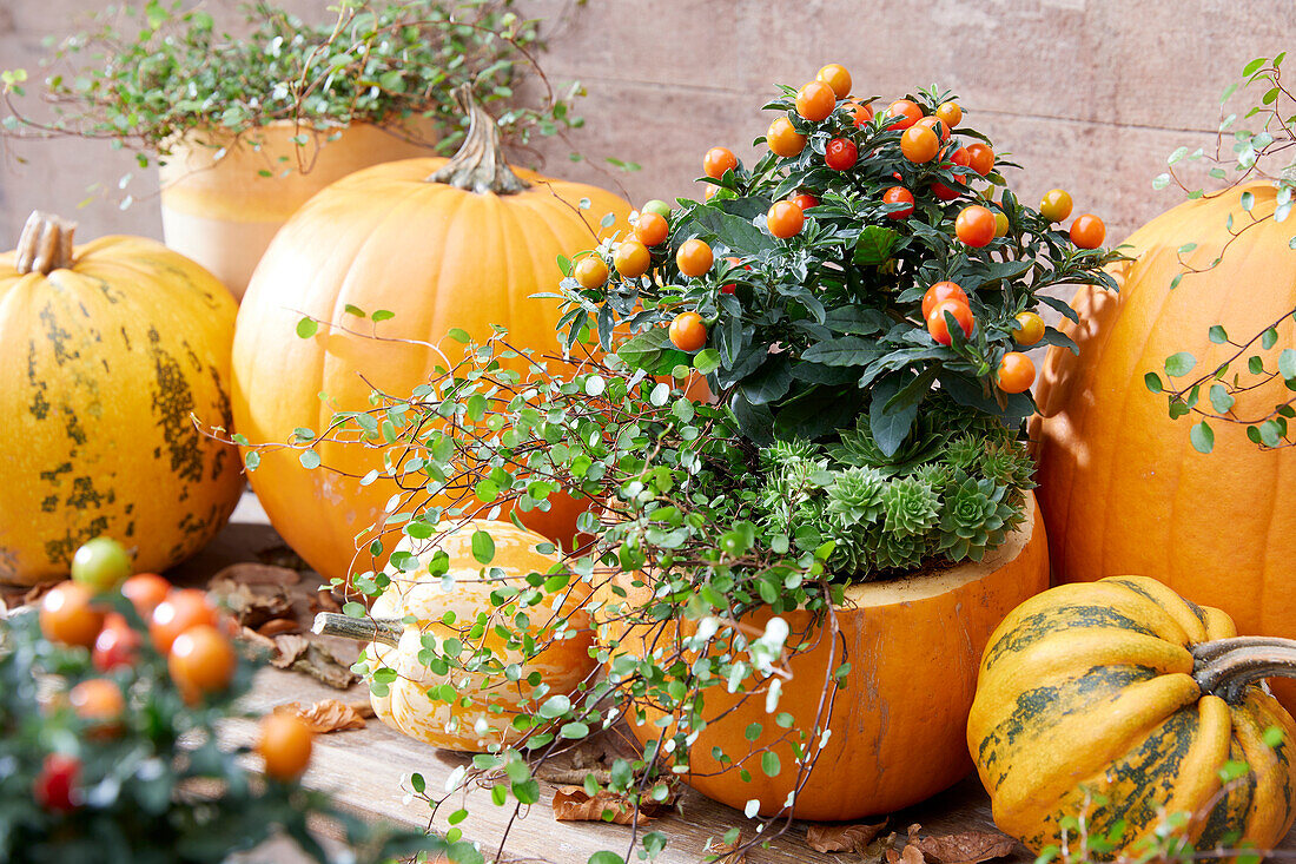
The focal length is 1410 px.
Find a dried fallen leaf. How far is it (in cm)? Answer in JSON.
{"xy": [600, 808], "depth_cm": 57.1}
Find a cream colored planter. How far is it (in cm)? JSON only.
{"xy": [257, 202], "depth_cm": 82.3}
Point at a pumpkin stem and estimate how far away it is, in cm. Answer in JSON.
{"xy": [478, 155], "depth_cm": 73.7}
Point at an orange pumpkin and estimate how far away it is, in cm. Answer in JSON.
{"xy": [428, 288], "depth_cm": 67.6}
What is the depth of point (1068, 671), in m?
0.51
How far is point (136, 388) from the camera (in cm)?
71.0
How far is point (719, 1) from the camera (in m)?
0.84
